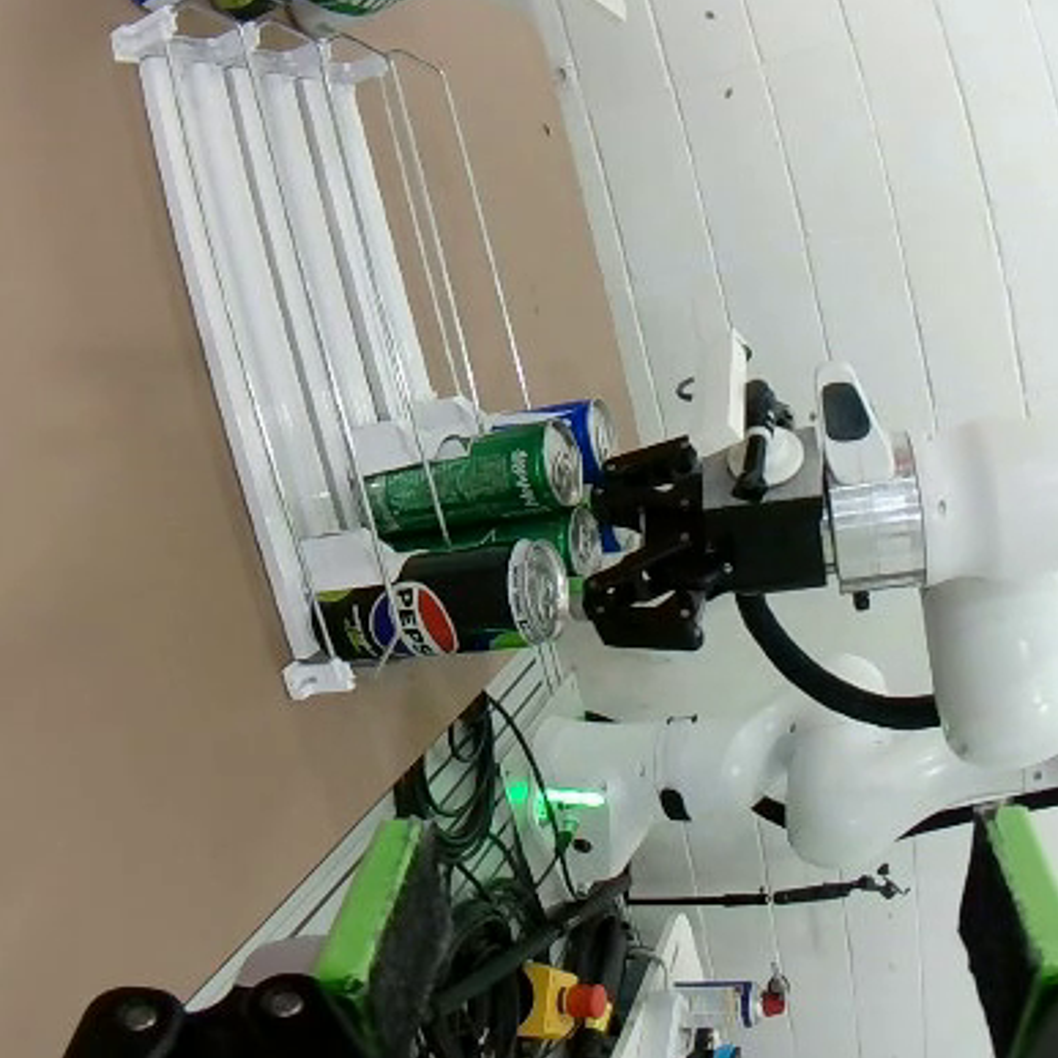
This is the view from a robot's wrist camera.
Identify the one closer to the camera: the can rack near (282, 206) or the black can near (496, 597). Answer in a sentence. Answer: The black can is the nearer one.
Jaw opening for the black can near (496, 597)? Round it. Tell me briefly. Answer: 5 cm, roughly.
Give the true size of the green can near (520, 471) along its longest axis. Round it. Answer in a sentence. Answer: It's about 13 cm long.
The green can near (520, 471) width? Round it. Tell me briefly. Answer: 4 cm
